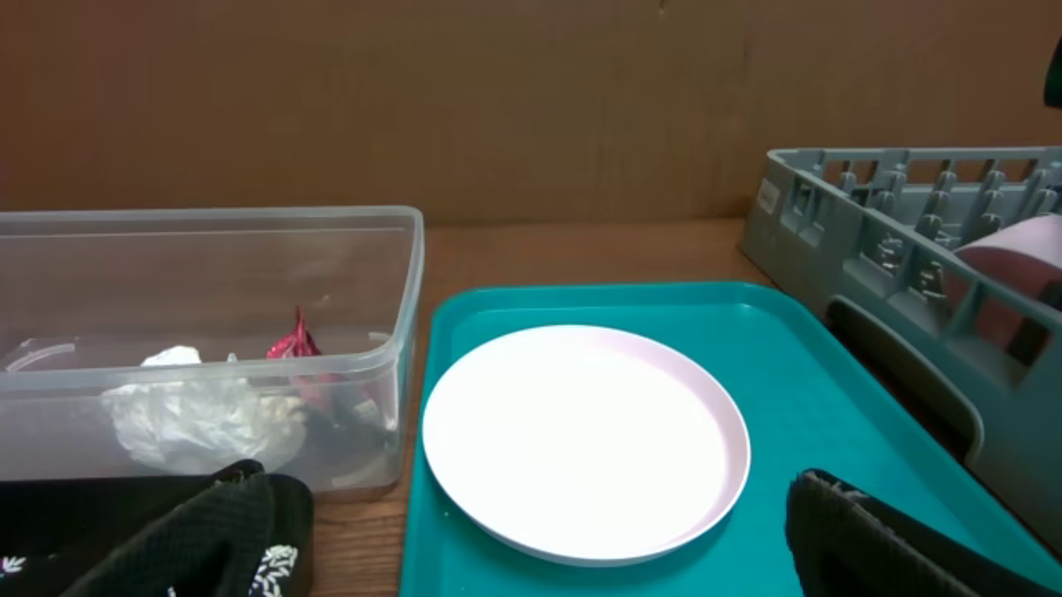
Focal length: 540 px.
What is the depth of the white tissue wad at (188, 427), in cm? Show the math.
Physical size: about 8.1 cm
Opposite edges: (116, 431), (302, 421)
Apparent size = sqrt((302 - 116)^2 + (431 - 421)^2) = 186 px
Depth = focal length * physical size / apparent size = 540 * 8.1 / 186 = 23.5 cm
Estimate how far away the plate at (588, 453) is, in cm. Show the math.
Physical size: about 18.0 cm
Opposite edges: (423, 446), (749, 446)
Apparent size = 749 - 423 = 326 px
Depth = focal length * physical size / apparent size = 540 * 18.0 / 326 = 29.8 cm
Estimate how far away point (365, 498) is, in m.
0.29
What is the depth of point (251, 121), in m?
0.53
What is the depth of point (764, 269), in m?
0.53
